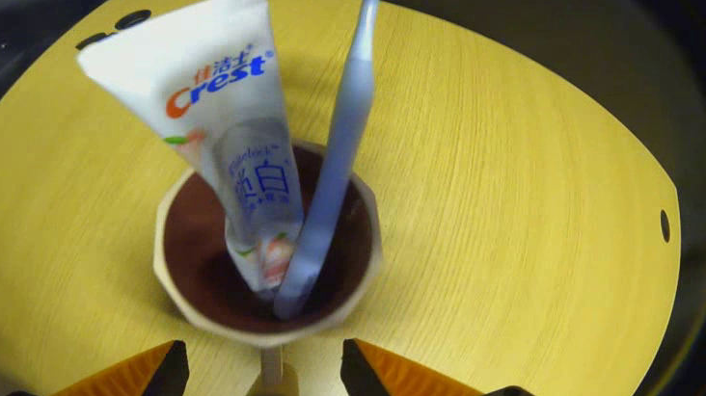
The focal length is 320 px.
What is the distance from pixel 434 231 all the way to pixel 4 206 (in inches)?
15.61

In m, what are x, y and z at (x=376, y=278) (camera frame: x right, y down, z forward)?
(0.018, 0.061, 0.202)

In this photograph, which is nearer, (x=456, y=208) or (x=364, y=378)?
(x=364, y=378)

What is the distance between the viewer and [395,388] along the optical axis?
9.6 cm

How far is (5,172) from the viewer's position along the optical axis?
16.5 cm

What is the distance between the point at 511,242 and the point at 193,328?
0.25 metres

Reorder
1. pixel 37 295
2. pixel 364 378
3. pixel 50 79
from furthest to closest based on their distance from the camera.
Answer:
pixel 50 79 > pixel 37 295 > pixel 364 378

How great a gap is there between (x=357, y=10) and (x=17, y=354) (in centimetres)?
56.3

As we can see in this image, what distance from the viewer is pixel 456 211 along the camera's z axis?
9.10 inches

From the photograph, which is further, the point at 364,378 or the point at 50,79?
the point at 50,79

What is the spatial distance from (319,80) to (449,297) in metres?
0.23

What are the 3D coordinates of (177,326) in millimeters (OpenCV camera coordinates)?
(-111, 99, 165)

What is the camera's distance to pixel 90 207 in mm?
181

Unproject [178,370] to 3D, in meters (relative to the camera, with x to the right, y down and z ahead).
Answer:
(-0.071, 0.088, 0.101)

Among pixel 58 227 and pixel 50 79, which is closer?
pixel 58 227

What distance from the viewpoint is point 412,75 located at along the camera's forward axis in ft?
0.92

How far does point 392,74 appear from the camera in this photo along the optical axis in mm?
276

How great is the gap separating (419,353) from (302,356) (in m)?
0.08

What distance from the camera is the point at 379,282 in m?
0.20

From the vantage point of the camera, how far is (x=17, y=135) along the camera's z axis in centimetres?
18.3

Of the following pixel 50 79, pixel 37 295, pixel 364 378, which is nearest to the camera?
pixel 364 378

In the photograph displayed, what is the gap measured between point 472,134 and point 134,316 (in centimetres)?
32.0

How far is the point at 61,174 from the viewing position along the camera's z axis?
0.595ft
